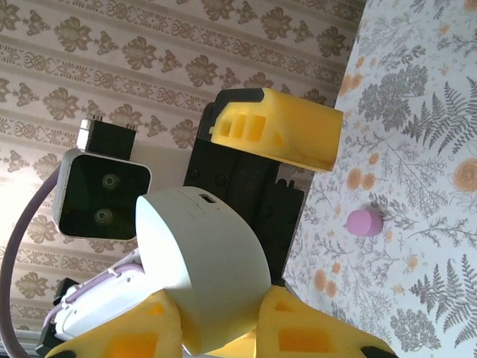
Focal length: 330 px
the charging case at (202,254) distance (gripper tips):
1.9 cm
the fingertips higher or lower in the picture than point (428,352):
higher
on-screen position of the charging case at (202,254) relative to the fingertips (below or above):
above
